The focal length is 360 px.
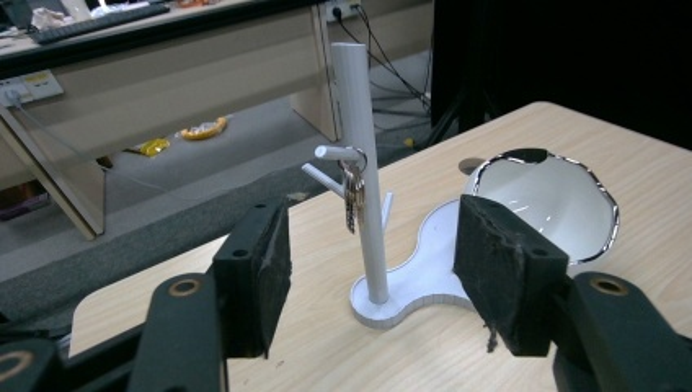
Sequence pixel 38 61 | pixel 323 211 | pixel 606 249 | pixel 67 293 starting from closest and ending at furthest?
pixel 606 249, pixel 323 211, pixel 38 61, pixel 67 293

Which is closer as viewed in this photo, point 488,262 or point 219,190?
point 488,262

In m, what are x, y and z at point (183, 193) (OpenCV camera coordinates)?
(-0.719, -0.013, 1.561)

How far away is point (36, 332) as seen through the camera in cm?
100.8

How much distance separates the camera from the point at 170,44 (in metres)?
1.184

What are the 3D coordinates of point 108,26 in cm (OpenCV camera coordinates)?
(-74.4, -53.0, 109.9)

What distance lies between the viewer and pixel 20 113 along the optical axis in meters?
1.094

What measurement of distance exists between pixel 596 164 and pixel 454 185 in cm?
22.7

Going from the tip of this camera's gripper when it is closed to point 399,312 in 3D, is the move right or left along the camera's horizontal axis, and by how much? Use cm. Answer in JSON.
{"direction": "right", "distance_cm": 4.0}

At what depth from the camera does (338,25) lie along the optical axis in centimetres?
143.5

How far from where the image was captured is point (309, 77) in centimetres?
148.2

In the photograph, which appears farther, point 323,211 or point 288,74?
point 288,74

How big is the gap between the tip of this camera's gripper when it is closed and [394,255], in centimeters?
30.9

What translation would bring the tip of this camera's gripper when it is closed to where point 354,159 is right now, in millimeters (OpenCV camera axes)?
(-4, -30, 105)

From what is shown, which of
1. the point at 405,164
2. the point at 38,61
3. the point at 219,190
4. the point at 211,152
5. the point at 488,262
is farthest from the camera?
the point at 211,152

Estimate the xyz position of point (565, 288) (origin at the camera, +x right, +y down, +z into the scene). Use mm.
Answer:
(44, 18, 70)

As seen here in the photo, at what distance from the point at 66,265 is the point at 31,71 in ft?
2.213

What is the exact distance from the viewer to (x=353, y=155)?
21.7cm

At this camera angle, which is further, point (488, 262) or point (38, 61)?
point (38, 61)

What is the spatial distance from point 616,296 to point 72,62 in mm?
1415

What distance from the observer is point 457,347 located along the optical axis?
1.049 ft

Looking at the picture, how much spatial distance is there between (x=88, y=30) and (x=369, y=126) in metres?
1.253

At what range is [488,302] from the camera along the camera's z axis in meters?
0.084

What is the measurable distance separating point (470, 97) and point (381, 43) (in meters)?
0.454

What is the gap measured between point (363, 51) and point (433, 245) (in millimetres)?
257

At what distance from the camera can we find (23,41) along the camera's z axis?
108.5 centimetres

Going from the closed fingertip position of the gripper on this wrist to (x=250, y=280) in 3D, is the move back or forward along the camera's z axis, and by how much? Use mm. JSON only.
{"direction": "back", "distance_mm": 43}
